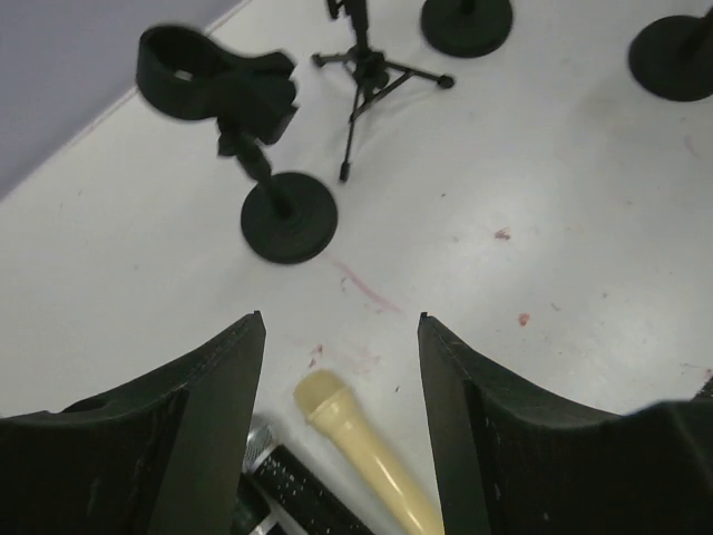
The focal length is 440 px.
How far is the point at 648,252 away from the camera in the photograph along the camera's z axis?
44.7cm

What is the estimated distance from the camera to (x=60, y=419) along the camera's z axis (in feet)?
0.210

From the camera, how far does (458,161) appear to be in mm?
499

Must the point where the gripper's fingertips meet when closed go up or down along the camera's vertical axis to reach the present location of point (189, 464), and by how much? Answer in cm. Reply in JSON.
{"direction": "down", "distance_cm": 1.9}

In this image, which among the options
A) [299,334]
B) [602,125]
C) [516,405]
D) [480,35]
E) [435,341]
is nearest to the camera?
[516,405]

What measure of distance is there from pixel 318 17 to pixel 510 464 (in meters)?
0.643

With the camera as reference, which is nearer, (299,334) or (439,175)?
(299,334)

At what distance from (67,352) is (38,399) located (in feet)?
0.183

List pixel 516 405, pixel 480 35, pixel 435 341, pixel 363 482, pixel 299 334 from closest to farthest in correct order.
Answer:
pixel 516 405 → pixel 435 341 → pixel 363 482 → pixel 299 334 → pixel 480 35

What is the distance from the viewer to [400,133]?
20.35 inches

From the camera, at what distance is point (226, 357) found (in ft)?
0.353

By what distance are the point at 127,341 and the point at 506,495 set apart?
0.501 meters

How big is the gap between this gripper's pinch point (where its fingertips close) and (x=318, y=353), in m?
0.313

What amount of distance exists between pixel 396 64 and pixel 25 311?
20.04 inches

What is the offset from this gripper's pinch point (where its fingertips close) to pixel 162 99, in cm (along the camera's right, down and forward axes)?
(-11.7, -12.7, 12.2)

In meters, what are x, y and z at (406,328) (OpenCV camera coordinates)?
(0.048, 0.057, 0.451)

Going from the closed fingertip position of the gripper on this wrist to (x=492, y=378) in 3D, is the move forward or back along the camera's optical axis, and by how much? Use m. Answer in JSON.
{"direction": "back", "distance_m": 0.058}

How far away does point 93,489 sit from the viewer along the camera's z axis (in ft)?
0.187

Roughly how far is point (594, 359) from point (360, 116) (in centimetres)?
37.2

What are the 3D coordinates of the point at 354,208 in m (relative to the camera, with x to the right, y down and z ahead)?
(-0.005, -0.072, 0.495)

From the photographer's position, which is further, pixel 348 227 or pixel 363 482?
pixel 348 227

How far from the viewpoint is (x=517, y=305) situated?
0.445 m

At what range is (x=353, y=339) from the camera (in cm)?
45.3

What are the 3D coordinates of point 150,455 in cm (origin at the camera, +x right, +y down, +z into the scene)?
(-3.3, 2.9, 6.9)

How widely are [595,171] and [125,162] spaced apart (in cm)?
56.1

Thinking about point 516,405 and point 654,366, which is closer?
point 516,405

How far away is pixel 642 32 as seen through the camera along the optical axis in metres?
0.508
